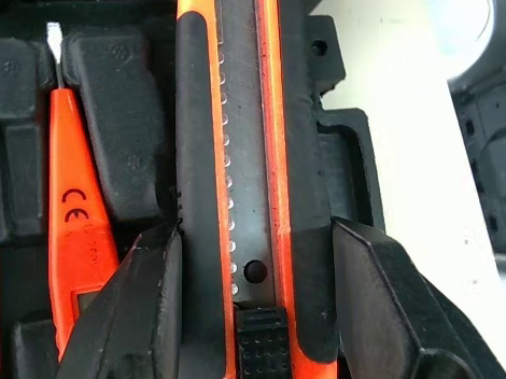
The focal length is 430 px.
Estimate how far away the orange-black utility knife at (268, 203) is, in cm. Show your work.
Actual size ≈ 3.7 cm
Opposite edges: (180, 203), (327, 204)
Size in the image = sqrt((327 - 180)^2 + (204 - 203)^2) = 147 px
Distance from the camera = focal length * actual size / size in the image = 430 * 3.7 / 147 = 10.8 cm
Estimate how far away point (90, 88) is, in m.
0.10
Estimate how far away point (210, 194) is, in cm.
9.7
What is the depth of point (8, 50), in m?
0.10
